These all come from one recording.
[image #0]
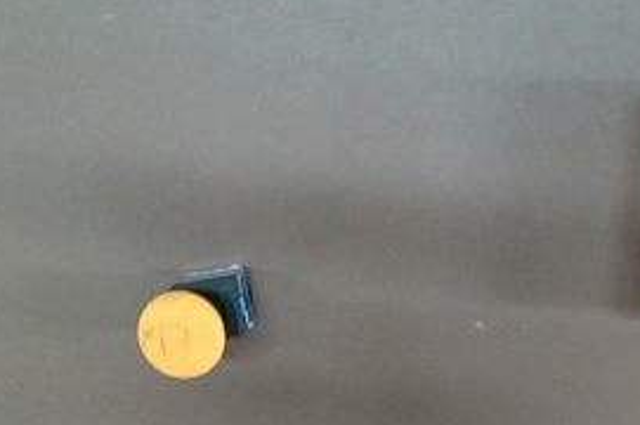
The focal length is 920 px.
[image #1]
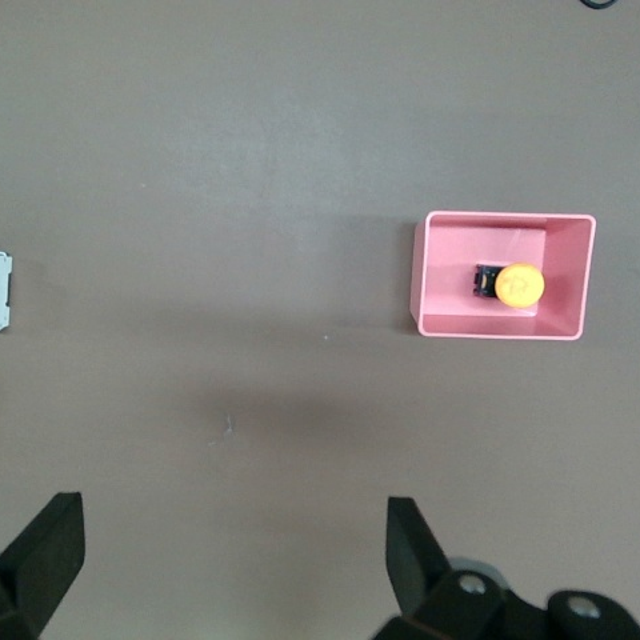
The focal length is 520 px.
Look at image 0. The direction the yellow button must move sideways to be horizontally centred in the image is right.
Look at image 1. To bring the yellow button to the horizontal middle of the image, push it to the left.
